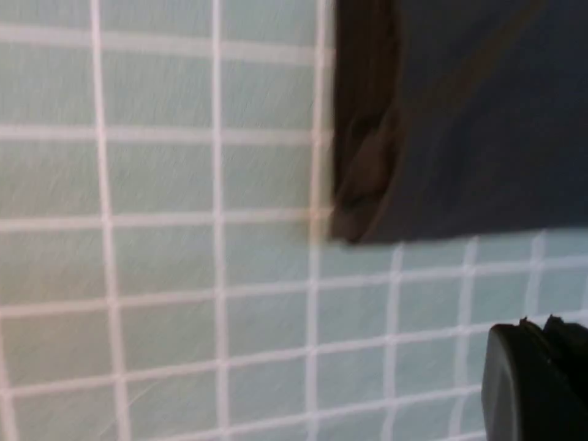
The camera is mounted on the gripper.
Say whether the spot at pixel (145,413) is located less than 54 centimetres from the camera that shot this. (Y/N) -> Y.
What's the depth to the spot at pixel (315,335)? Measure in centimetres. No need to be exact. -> 29 centimetres.
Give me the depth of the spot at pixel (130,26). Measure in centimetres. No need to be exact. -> 23 centimetres.
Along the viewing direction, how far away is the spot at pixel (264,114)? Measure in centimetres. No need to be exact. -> 26 centimetres.
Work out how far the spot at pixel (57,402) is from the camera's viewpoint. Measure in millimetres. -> 258 millimetres.
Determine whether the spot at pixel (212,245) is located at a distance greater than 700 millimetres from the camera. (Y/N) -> N.
